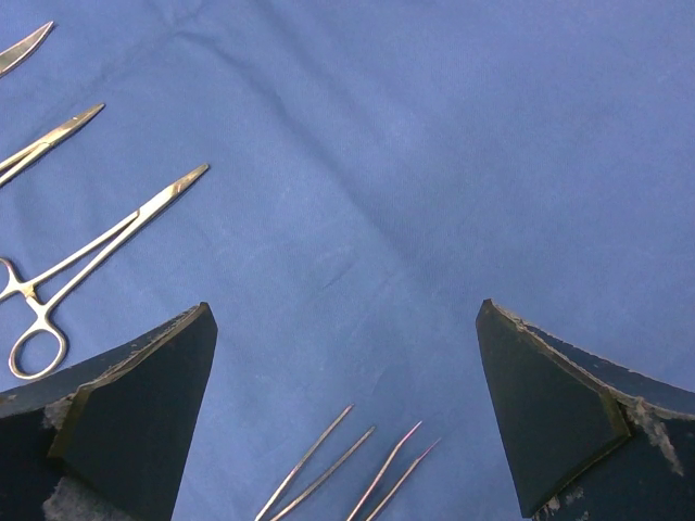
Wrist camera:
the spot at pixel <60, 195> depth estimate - 10 inches
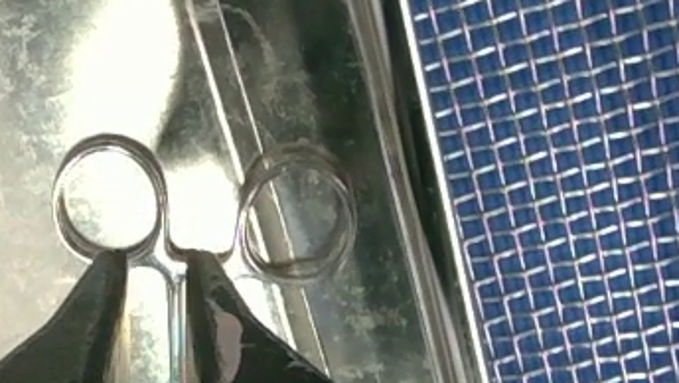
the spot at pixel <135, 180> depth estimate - 7 inches
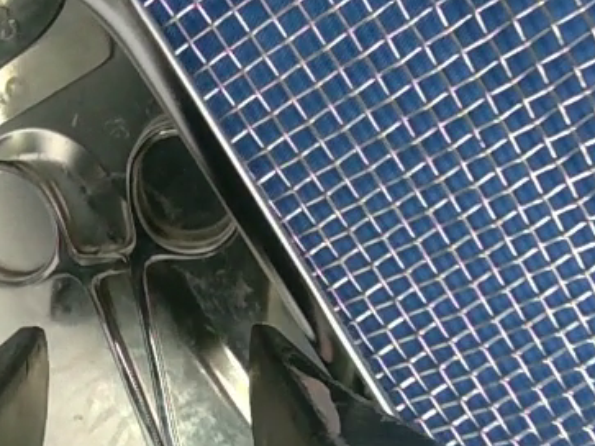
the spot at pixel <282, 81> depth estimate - 6 inches
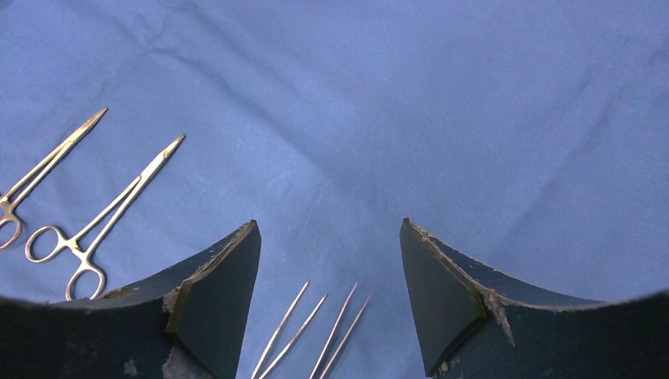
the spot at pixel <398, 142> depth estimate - 10 inches
